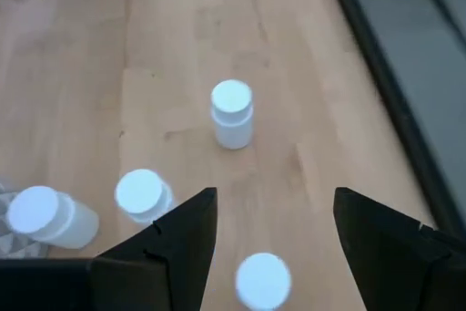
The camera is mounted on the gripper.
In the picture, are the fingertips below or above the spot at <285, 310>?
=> above
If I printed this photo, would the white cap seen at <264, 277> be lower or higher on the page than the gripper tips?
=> lower
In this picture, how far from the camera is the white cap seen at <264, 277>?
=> ~0.213m
